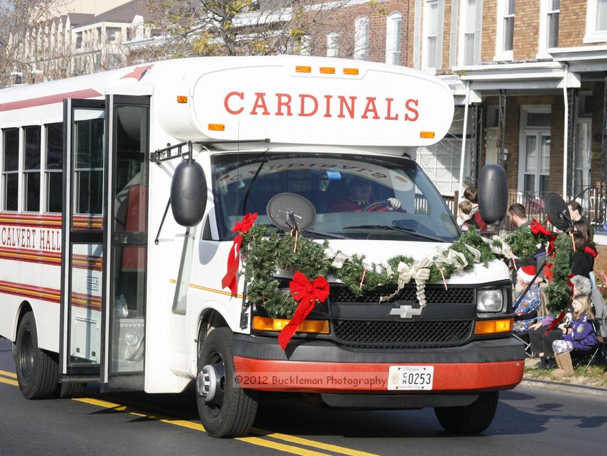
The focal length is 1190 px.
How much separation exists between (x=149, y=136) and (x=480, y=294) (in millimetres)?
2954

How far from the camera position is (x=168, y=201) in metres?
9.27

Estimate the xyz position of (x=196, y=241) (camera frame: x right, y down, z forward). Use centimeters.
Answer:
(-80, 10, 884)

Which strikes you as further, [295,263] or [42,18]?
[42,18]

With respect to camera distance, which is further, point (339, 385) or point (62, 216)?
point (62, 216)

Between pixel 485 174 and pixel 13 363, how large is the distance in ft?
24.6

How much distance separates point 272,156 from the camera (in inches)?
353

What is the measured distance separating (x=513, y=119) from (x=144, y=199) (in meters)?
21.4

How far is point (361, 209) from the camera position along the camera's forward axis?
8833 millimetres

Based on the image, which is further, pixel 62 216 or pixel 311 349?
pixel 62 216

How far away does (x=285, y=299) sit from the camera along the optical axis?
770 cm

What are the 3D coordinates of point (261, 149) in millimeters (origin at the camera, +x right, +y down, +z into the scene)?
(-321, -596, 9002)

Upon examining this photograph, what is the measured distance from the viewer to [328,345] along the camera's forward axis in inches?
310

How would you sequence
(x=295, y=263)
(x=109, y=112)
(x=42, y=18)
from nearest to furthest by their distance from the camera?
1. (x=295, y=263)
2. (x=109, y=112)
3. (x=42, y=18)

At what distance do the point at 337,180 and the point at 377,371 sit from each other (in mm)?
1717

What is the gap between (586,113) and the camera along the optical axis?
1084 inches

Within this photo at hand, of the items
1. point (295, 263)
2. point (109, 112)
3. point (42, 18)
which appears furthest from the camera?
point (42, 18)

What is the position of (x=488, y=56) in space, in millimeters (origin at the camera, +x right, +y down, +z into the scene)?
(4630, -4289, 29660)

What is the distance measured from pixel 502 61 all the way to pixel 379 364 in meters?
20.6

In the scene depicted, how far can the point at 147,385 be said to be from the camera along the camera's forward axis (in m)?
9.32

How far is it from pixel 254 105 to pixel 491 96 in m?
22.2

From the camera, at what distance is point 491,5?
2935cm

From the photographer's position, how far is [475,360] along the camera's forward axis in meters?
8.14
